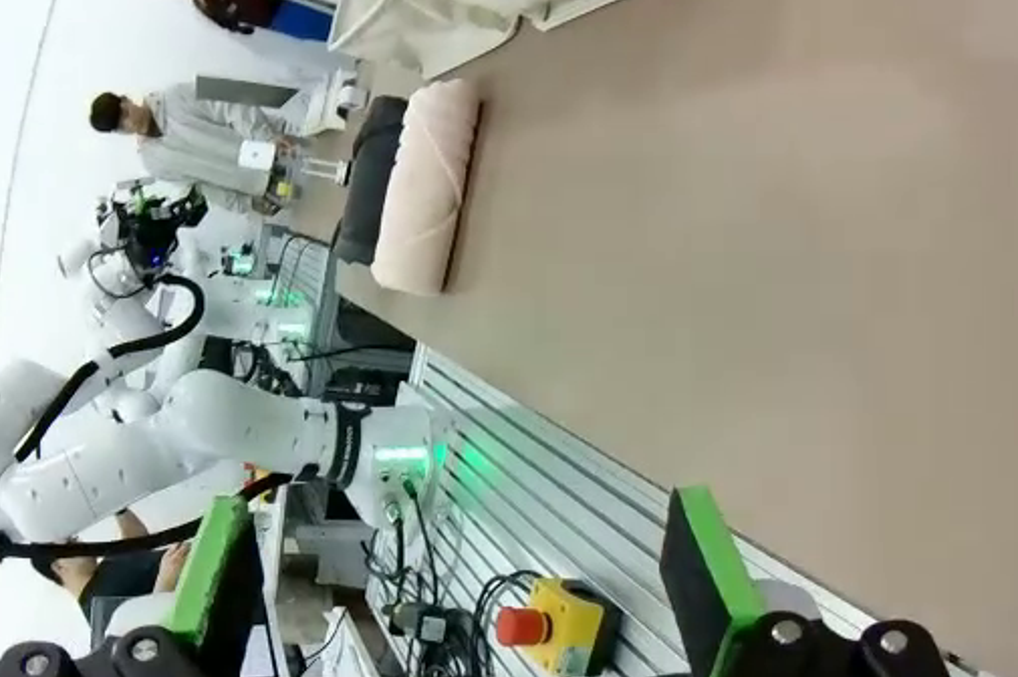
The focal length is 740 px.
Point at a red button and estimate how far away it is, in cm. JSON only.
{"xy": [521, 627], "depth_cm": 61.9}
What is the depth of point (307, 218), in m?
2.43
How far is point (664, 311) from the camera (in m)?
0.42
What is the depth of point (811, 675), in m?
0.09
